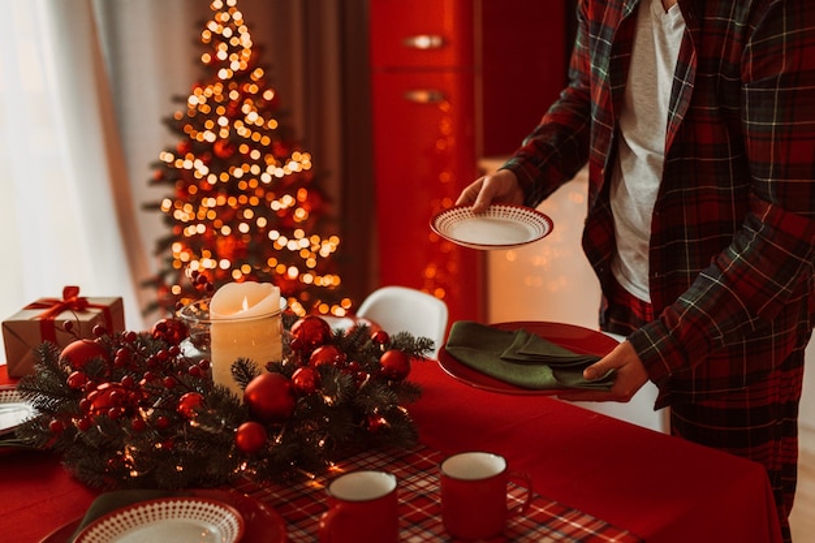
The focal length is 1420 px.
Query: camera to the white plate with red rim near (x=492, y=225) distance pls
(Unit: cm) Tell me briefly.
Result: About 217 centimetres.
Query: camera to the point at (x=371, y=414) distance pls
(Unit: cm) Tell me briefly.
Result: About 188 centimetres.
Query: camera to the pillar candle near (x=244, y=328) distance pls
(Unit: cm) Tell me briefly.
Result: About 190 centimetres.
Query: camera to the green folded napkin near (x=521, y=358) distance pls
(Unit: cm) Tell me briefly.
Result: About 193 centimetres.
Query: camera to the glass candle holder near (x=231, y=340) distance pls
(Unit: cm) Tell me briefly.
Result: About 190 centimetres.
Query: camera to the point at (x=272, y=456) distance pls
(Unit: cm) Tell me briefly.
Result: About 178 centimetres.
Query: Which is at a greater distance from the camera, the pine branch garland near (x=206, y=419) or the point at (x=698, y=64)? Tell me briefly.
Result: The more distant is the point at (x=698, y=64).
